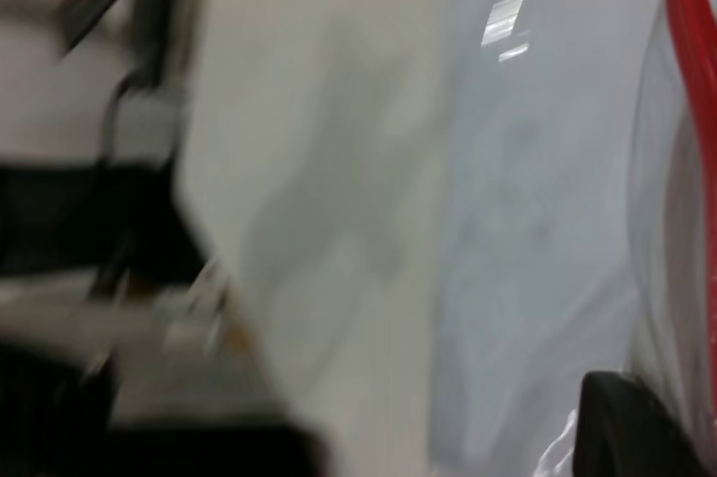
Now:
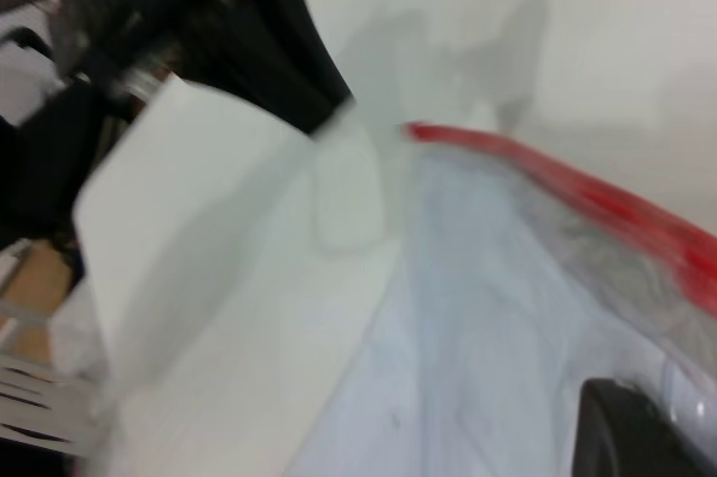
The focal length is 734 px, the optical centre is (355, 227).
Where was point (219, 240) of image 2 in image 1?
[279, 119]
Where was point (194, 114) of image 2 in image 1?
[231, 10]
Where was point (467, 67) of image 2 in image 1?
out of view
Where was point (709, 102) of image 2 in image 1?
out of view
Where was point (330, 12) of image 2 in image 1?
out of view
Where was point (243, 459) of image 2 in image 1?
[350, 326]
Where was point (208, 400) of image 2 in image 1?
[308, 281]
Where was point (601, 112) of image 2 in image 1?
out of view
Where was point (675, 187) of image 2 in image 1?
out of view
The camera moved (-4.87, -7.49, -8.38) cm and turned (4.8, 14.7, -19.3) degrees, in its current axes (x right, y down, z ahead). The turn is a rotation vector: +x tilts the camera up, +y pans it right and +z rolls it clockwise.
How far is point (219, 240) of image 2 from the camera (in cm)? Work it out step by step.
Same point in image 1: (279, 119)
Lens distortion: small
Without the rotation = (279, 119) rotated by (-4.8, -14.7, 19.3) degrees = (117, 124)
Shift in y = 124 - 240 = -116 px
Pixels from centre = 124 - 227 = -103 px
Depth = (focal length * move down - pixels from centre * move ahead) / shift = (734 * (-7.49) - (-103) * (-8.38)) / (-116) = (-5497.66 - 863.14) / (-116) = -6360.8 / (-116) = 54.8 cm
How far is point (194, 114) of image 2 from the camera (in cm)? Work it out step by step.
Same point in image 1: (231, 10)
Lens distortion: small
Without the rotation = (231, 10) rotated by (-4.8, -14.7, 19.3) degrees = (108, 1)
Shift in y = 1 - 114 = -113 px
Pixels from centre = 1 - 227 = -226 px
Depth = (focal length * move down - pixels from centre * move ahead) / shift = (734 * (-7.49) - (-226) * (-8.38)) / (-113) = (-5497.66 - 1893.88) / (-113) = -7391.54 / (-113) = 65.4 cm
